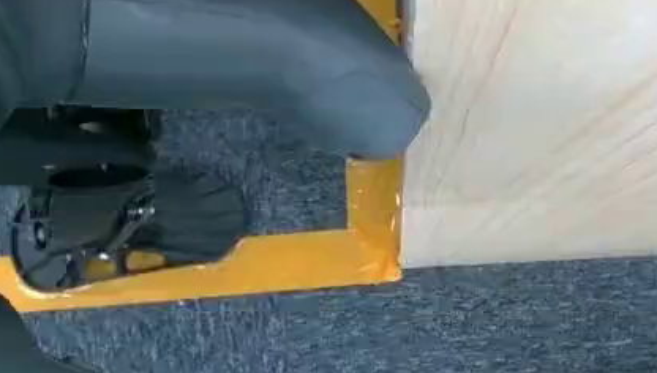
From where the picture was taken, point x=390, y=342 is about 26 in away.
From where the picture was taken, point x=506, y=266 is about 26 in away.
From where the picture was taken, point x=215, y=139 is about 28 in away.
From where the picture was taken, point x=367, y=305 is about 26 in away.
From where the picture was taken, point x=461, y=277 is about 26 in away.
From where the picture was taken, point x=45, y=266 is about 28 in away.
